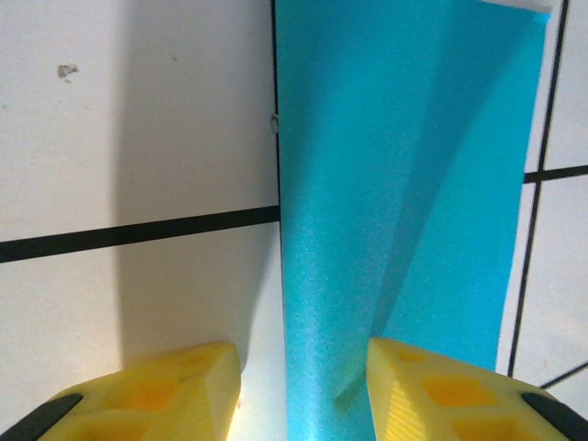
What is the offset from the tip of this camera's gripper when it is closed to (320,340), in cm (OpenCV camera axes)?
(0.6, -0.3, 0.3)

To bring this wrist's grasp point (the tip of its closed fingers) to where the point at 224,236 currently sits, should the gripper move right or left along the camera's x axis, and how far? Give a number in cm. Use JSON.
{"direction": "left", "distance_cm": 1.7}

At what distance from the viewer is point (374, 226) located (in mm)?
95

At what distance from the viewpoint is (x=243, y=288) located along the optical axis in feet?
0.290

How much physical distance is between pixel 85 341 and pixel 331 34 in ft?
0.276

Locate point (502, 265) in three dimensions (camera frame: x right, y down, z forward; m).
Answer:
(0.074, 0.015, 0.127)

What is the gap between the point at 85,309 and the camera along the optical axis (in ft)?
0.243

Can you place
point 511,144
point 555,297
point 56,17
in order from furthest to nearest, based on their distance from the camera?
point 555,297, point 511,144, point 56,17

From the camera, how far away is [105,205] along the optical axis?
71 millimetres

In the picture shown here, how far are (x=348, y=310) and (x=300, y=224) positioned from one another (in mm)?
29

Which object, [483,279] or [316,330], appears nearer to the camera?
[316,330]

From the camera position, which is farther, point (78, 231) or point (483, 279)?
point (483, 279)

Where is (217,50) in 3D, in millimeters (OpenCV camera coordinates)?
(-15, -35, 74)

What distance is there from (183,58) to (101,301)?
5.2 centimetres

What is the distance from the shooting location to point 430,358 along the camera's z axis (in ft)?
0.254

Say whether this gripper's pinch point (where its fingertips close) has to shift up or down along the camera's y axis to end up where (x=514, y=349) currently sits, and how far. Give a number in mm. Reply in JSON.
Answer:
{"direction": "down", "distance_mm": 18}

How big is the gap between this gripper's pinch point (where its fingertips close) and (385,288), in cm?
3.0

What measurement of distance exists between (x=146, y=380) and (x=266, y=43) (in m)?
0.074

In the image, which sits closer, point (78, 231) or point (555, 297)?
point (78, 231)

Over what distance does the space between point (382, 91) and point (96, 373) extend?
0.092 metres

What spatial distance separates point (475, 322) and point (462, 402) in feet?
0.213

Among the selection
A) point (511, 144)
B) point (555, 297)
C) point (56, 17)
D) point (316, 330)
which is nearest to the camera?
point (56, 17)

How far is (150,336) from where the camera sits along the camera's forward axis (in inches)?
3.20

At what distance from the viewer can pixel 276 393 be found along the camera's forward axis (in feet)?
0.329

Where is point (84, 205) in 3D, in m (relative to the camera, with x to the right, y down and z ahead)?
(-0.040, -0.003, 0.070)

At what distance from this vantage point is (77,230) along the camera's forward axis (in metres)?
0.070

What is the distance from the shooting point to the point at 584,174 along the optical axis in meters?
0.141
